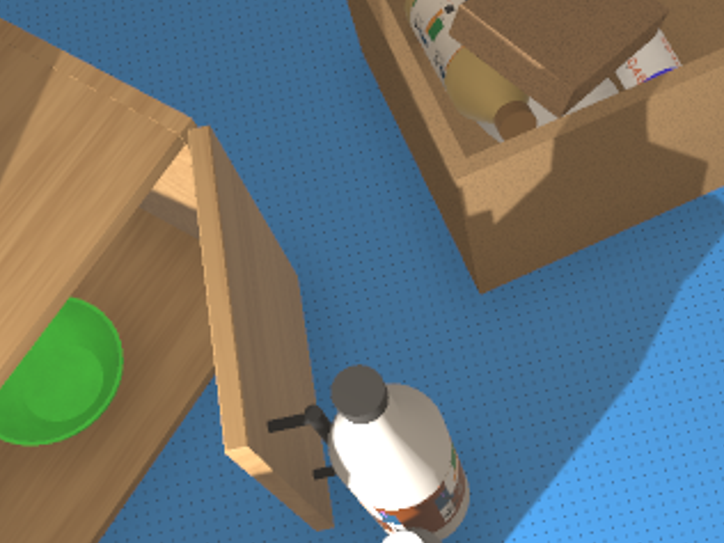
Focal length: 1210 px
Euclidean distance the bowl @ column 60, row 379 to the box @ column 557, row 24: 48.7 centimetres
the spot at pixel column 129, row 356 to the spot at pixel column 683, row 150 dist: 47.6 centimetres
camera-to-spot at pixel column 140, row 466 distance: 99.5 centimetres
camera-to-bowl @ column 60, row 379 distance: 102.9 centimetres
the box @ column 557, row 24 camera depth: 89.6 centimetres
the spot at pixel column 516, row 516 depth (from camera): 94.2 centimetres
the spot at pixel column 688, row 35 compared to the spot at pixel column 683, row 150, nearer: The spot at pixel column 683, row 150
